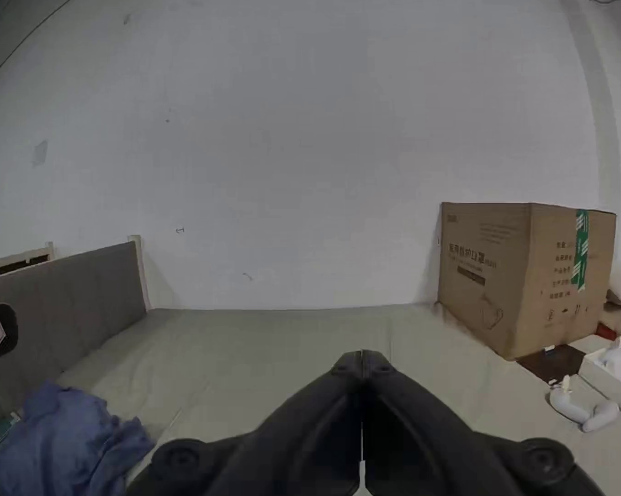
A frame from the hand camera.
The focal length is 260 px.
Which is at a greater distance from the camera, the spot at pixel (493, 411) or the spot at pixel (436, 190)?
spot at pixel (436, 190)

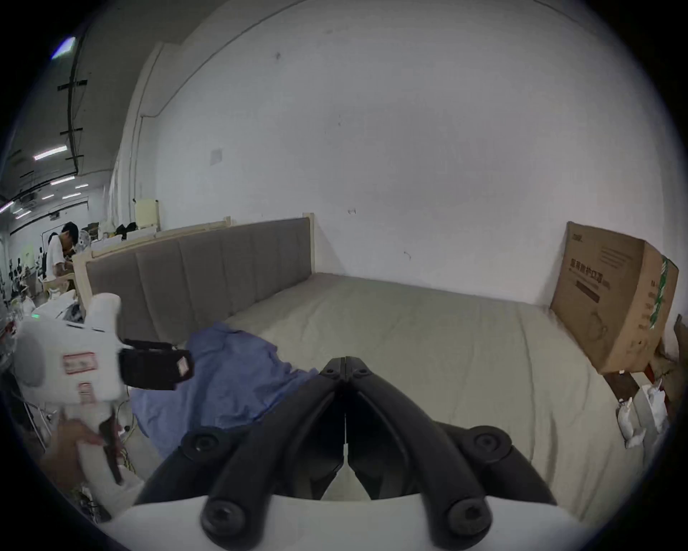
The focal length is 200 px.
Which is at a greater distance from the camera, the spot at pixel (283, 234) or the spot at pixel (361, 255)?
spot at pixel (361, 255)

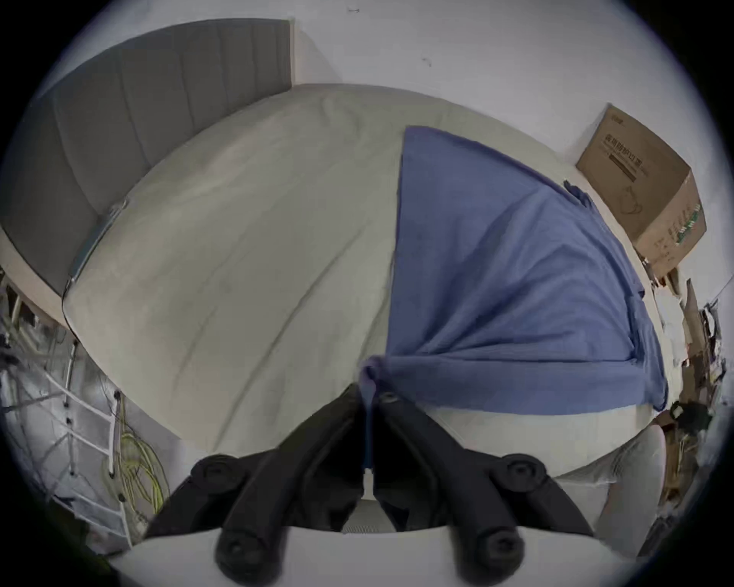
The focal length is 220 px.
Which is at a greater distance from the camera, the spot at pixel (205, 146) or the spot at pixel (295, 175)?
spot at pixel (205, 146)

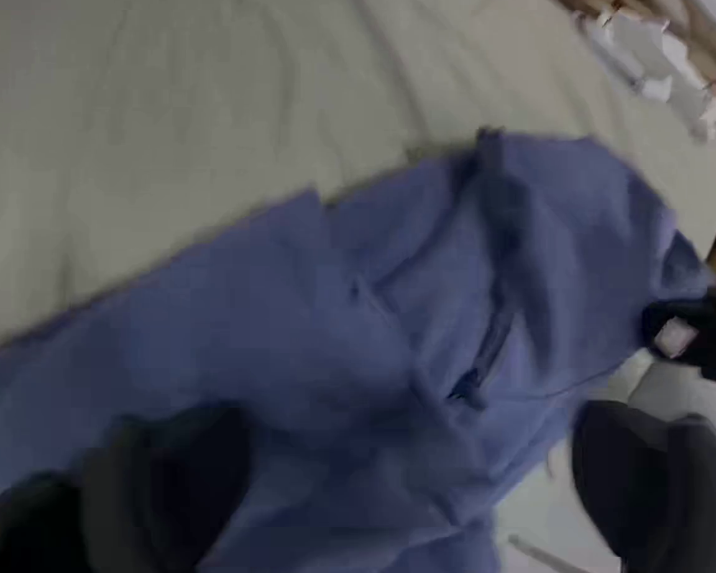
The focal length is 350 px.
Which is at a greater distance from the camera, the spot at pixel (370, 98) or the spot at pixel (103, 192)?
spot at pixel (370, 98)

